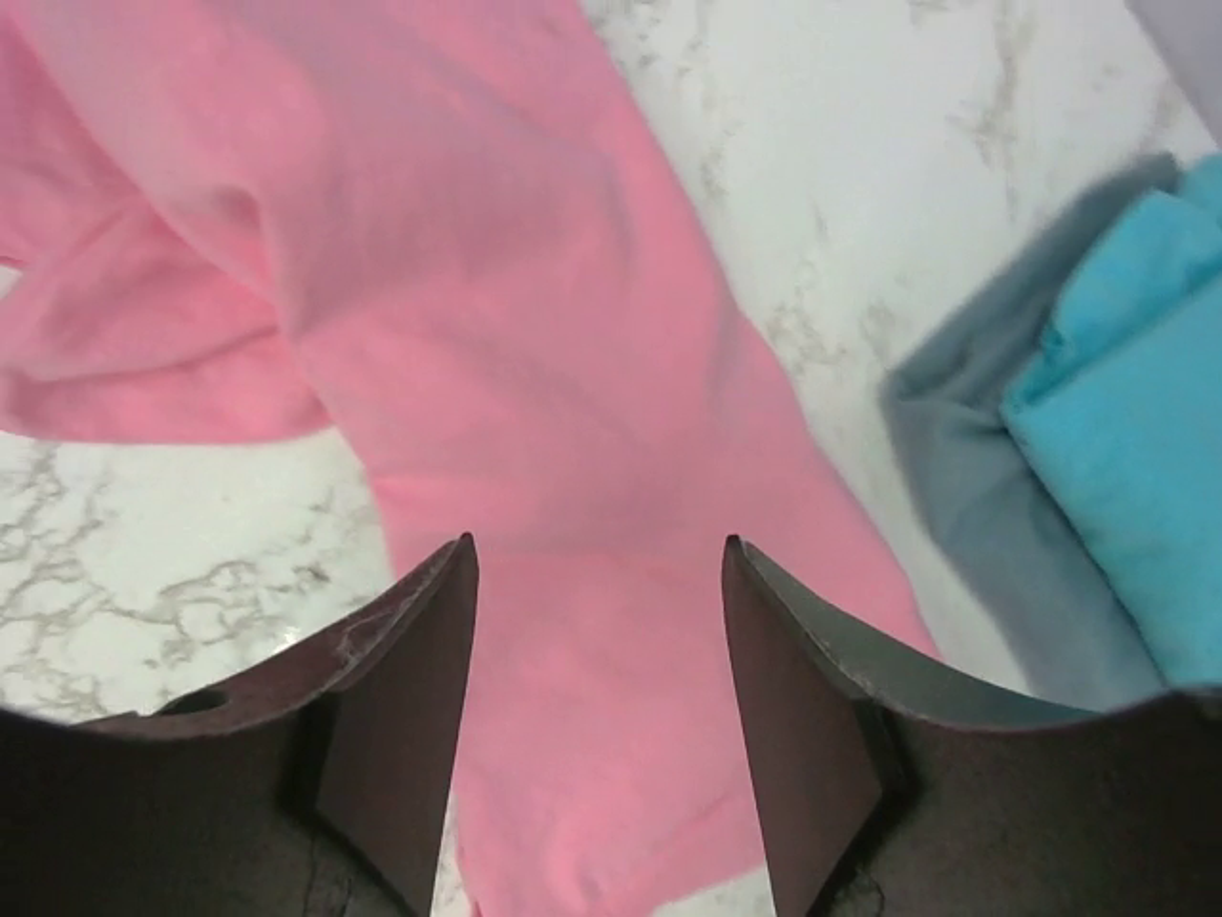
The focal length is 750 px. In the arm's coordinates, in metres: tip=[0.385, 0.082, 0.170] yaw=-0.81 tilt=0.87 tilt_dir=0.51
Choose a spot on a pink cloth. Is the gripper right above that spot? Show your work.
Pink cloth: pixel (520, 339)
Where the gripper would land: (491, 501)
Gap right in the image ≈ 0.011 m
Gap up in the image ≈ 0.064 m
Image right, in the arm's axes = (cos(yaw), sin(yaw)) = (cos(-0.81), sin(-0.81)) = (0.689, -0.724)
Image up, in the arm's axes = (-sin(yaw), cos(yaw)) = (0.724, 0.689)
Move = gap right × image right + gap up × image up = 0.011 × (0.689, -0.724) + 0.064 × (0.724, 0.689) = (0.054, 0.036) m
New position = tip + move = (0.385, 0.082) + (0.054, 0.036) = (0.439, 0.118) m
Distance to move = √(0.054² + 0.036²) = 0.065 m
Lined up (within 0.02 m)? 0.065 ≥ 0.02, so no
